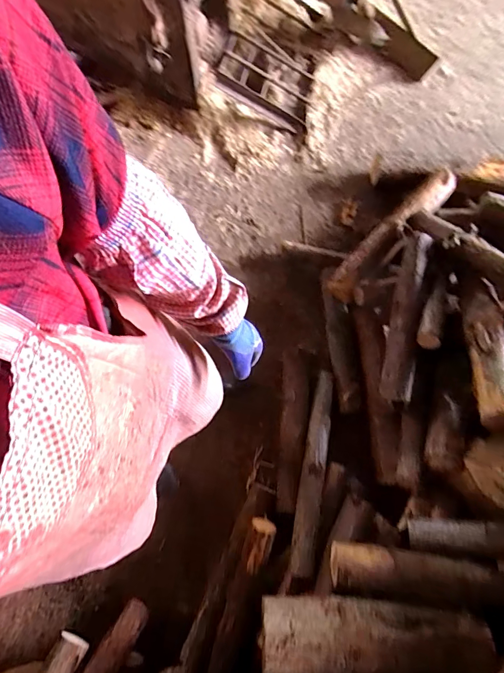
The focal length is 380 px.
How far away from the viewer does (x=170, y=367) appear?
0.47m

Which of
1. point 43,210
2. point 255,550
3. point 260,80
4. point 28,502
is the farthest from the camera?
point 260,80

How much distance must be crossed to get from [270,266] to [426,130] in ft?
3.13

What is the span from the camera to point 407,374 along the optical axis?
1063 mm

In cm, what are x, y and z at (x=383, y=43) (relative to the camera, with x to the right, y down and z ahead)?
(59.4, -132.5, 170.3)

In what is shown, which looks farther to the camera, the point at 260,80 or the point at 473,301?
the point at 260,80

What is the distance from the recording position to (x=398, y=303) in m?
1.20

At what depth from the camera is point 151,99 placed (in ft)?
5.51

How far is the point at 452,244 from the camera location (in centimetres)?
112.6

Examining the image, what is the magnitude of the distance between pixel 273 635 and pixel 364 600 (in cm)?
23.1

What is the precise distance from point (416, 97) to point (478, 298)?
1.11m

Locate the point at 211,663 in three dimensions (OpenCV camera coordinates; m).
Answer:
(-0.112, 0.901, 1.040)

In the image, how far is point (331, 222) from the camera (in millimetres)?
1523

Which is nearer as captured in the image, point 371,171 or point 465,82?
point 371,171

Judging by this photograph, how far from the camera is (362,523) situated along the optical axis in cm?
106.7

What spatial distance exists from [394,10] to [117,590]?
104.59 inches

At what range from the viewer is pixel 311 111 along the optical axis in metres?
1.67

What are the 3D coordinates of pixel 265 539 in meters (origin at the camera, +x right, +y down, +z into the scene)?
(0.036, 0.548, 1.018)

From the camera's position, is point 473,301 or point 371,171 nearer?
point 473,301

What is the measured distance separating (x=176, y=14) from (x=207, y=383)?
1.40 metres

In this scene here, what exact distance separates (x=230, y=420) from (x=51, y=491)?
1105 millimetres

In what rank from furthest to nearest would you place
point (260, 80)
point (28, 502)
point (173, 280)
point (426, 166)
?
1. point (260, 80)
2. point (426, 166)
3. point (173, 280)
4. point (28, 502)

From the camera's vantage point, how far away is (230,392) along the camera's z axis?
1.35 metres
